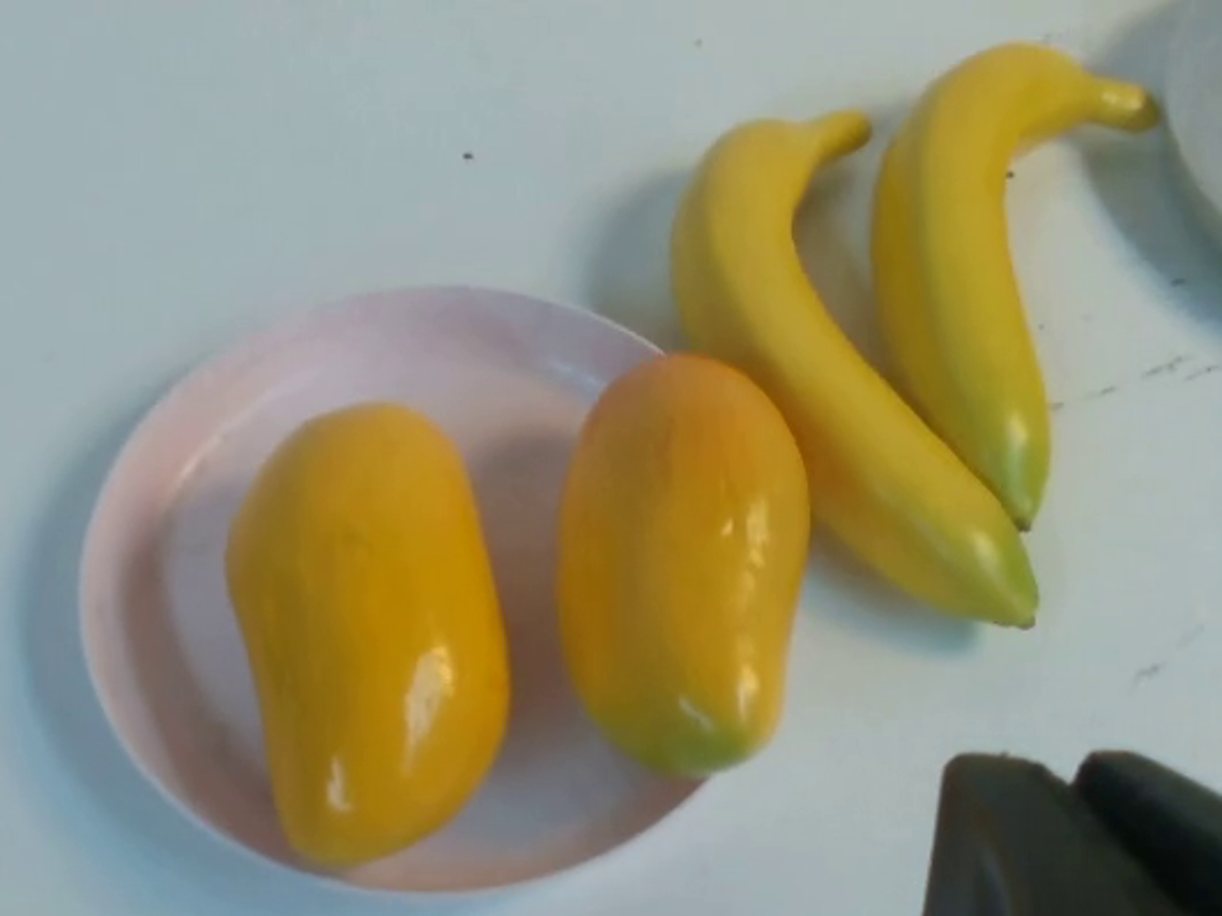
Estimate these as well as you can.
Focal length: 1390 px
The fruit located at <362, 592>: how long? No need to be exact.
11 centimetres

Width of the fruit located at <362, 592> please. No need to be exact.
6 centimetres

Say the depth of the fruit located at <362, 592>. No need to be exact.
31 centimetres

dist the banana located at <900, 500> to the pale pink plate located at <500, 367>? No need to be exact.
12 centimetres

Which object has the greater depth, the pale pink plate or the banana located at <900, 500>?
the pale pink plate

